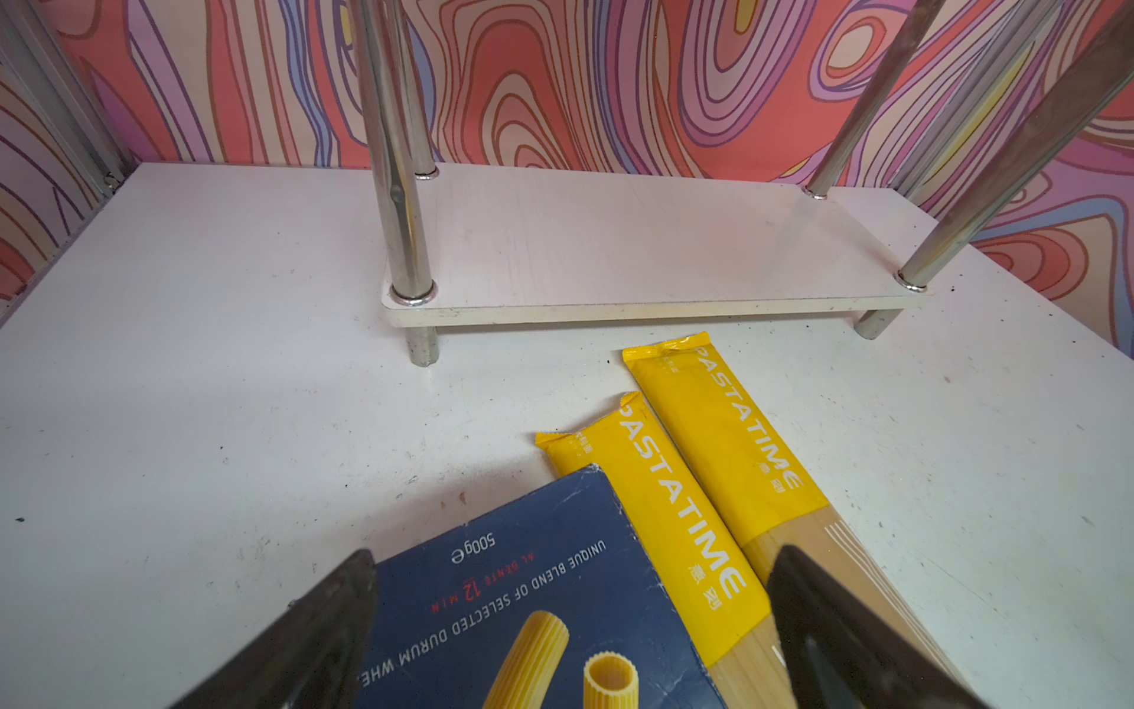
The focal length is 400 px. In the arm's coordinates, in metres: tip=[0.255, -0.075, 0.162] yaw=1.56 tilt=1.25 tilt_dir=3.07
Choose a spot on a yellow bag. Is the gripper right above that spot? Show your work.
Yellow bag: pixel (769, 500)
Going straight down, the gripper lands at: (531, 650)
Error right in the image ~ 0.153 m
Error up in the image ~ 0.083 m
Image right, in the arm's axes = (cos(yaw), sin(yaw)) = (cos(1.56), sin(1.56)) = (0.011, 1.000)
Image up, in the arm's axes = (-sin(yaw), cos(yaw)) = (-1.000, 0.011)
Move = error right * image right + error up * image up = 0.153 * (0.011, 1.000) + 0.083 * (-1.000, 0.011) = (-0.081, 0.154) m
New position = tip + move = (0.255, -0.075) + (-0.081, 0.154) = (0.174, 0.079) m
Length of the move = sqrt((-0.081)**2 + 0.154**2) = 0.174 m
Lined up (within 0.02 m)? 0.174 >= 0.02, so no
